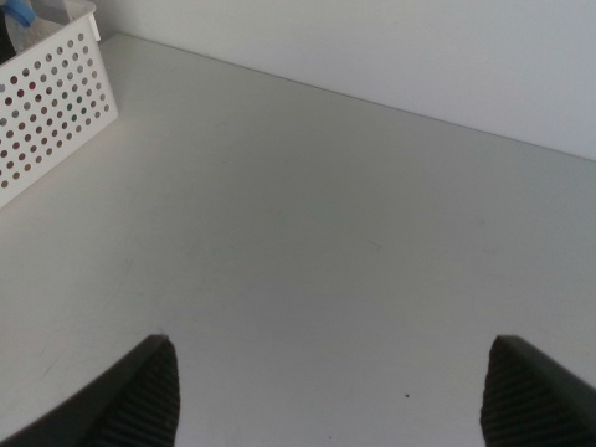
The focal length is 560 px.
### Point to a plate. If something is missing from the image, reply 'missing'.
missing

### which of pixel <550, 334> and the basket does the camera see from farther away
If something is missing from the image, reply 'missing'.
basket

